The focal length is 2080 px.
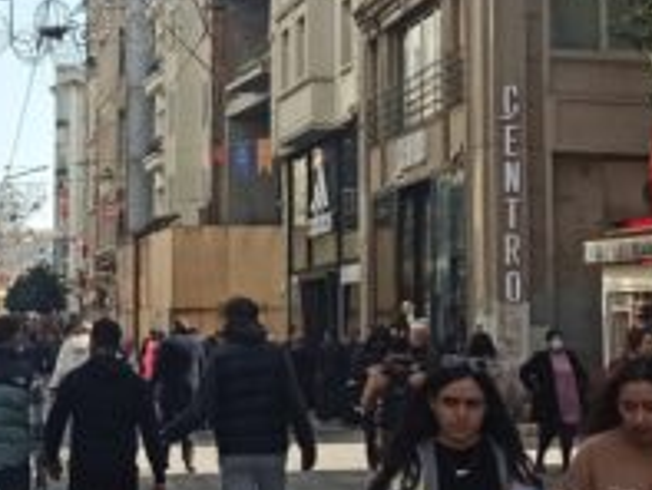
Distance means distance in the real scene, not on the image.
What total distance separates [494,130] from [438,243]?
393 centimetres

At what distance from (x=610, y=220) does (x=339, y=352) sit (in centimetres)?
648

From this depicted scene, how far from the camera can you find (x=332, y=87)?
1791 inches

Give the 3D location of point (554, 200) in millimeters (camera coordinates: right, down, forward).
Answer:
(3540, -708, 33033)

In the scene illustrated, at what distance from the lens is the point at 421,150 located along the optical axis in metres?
37.3

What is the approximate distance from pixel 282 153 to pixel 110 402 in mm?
38964

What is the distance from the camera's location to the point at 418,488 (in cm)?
620

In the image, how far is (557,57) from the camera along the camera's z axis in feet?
109

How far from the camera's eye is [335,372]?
37.2 metres

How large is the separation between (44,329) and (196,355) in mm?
2531

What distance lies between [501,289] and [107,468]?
2142 cm

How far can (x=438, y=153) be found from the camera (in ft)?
119

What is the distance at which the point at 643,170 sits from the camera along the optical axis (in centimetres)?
3335

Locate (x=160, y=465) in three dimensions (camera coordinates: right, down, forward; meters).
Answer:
(-0.91, 1.21, 11.44)

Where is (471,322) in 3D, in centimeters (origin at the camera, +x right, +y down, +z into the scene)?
(230, 123, 3367)

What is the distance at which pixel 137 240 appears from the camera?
206 ft

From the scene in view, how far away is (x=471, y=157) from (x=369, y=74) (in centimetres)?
872

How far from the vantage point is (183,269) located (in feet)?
164
